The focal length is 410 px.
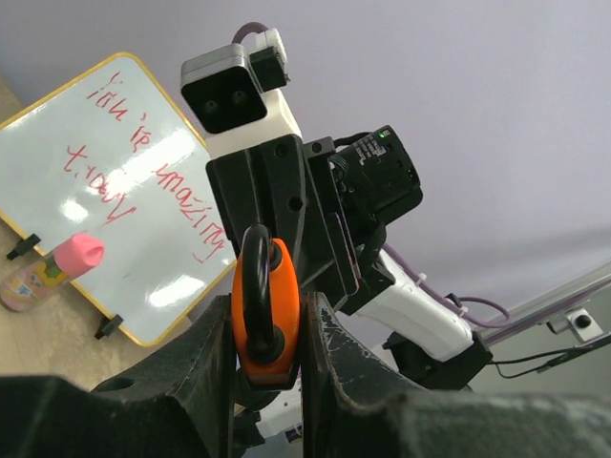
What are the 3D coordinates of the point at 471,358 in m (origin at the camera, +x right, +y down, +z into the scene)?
(0.193, 0.151, 0.481)

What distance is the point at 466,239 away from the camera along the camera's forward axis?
76.8 centimetres

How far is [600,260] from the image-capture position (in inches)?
30.42

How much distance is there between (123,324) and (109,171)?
216mm

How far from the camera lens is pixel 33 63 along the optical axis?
700 millimetres

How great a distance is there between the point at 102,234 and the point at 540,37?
729 millimetres

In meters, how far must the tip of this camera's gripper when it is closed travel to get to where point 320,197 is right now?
0.121

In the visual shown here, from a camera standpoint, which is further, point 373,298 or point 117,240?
point 117,240

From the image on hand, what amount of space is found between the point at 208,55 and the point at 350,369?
0.688 ft

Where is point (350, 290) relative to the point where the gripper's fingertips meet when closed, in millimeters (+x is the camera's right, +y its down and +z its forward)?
(38, 10, 95)

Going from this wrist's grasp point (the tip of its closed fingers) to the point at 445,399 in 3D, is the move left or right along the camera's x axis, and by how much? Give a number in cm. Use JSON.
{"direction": "right", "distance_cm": 2.3}

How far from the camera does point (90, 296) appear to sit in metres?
0.546

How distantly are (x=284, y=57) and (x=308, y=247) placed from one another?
0.112 m

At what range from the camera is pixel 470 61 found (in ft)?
2.203

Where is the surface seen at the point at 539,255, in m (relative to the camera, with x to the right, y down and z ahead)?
(0.438, 0.049, 0.773)

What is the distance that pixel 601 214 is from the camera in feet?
2.441

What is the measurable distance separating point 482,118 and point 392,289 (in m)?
0.447

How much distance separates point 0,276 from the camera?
1.563ft

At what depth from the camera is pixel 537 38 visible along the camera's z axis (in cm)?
65.6

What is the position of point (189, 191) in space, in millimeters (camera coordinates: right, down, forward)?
(-178, -58, 625)

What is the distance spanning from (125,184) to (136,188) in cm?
1.6

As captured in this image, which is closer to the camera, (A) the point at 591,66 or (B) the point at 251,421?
(B) the point at 251,421

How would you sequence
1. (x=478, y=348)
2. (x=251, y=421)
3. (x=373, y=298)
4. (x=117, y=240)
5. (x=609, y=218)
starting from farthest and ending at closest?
(x=609, y=218) → (x=117, y=240) → (x=251, y=421) → (x=478, y=348) → (x=373, y=298)

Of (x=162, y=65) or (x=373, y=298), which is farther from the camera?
(x=162, y=65)

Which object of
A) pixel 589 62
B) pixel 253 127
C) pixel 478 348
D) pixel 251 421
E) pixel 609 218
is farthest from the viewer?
pixel 609 218

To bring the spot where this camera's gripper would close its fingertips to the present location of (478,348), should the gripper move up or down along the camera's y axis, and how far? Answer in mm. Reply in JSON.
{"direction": "down", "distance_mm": 113}

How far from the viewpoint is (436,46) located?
66.6 centimetres
